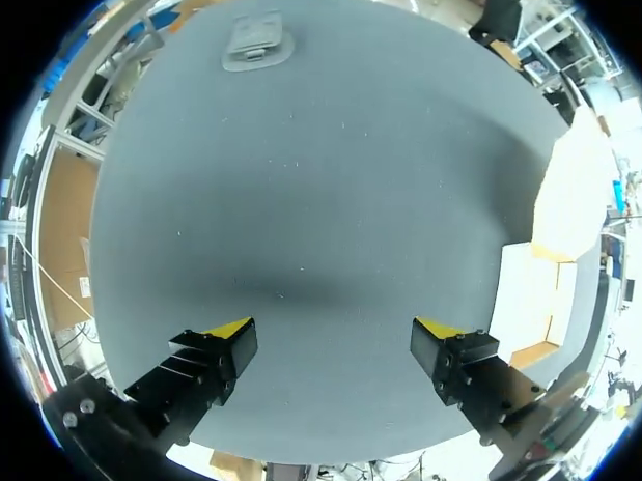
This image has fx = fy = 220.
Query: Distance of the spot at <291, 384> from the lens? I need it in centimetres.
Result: It's 16.4 centimetres away.
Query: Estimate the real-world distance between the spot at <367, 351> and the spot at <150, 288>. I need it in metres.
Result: Approximately 0.209 metres.
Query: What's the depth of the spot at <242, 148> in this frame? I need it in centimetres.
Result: 16.8 centimetres or so.
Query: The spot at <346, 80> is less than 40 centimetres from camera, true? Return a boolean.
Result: true
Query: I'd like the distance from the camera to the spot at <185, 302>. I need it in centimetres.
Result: It's 16.0 centimetres away.
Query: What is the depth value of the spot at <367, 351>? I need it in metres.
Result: I'd say 0.170 metres.
